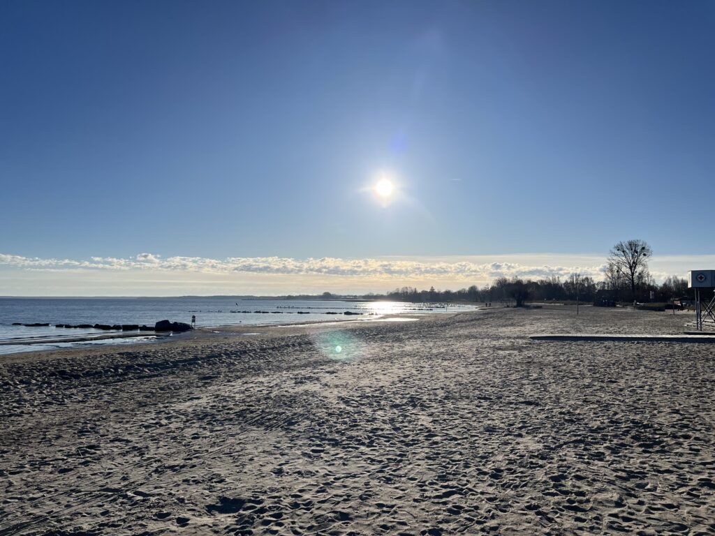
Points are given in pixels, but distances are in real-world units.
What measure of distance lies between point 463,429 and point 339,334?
2695 cm

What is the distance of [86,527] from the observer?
502 cm

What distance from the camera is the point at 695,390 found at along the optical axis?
1130 cm

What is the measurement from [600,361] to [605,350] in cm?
401

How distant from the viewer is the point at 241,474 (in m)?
6.46

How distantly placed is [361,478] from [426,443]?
5.91 feet

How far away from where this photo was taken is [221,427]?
29.6 feet

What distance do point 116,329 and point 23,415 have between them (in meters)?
43.3

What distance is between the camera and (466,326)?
40.0 metres

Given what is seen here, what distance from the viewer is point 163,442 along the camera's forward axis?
8.09 m

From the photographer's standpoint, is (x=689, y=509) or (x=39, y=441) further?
(x=39, y=441)

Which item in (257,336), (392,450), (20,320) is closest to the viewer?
(392,450)

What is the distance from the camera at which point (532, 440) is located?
768cm

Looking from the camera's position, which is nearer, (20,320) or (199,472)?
(199,472)

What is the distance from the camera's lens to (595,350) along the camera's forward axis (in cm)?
2016

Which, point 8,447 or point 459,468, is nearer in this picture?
point 459,468

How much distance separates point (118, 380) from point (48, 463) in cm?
879

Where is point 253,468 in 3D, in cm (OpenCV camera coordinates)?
(-159, 308, 671)

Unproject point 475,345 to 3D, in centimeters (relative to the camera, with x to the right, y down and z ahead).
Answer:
(644, 420, 2378)

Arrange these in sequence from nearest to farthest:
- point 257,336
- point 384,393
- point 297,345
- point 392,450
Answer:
point 392,450 → point 384,393 → point 297,345 → point 257,336

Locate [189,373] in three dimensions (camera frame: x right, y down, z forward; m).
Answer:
(-6.46, 4.04, 16.80)

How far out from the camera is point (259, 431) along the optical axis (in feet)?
28.5

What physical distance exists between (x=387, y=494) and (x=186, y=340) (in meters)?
29.8
